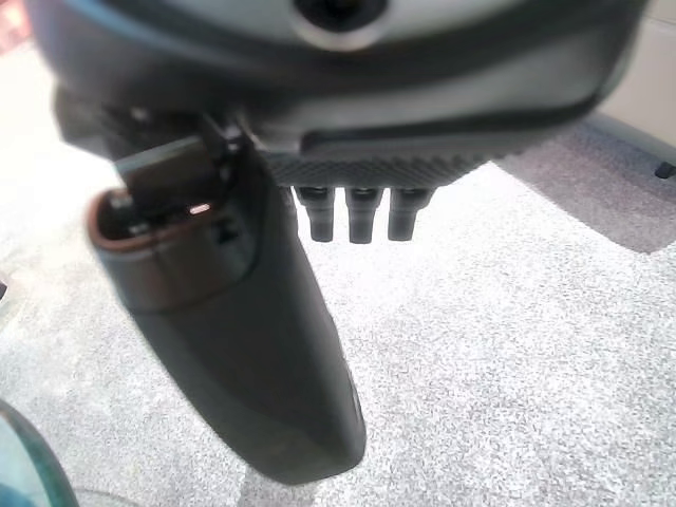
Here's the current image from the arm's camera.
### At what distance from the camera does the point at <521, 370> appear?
About 17.5 in.

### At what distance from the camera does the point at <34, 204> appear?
About 36.5 in.

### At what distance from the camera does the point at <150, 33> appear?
About 1.7 in.

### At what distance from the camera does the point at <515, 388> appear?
About 17.1 in.

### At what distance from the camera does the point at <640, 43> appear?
About 16.4 in.

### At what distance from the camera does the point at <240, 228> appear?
About 2.5 in.

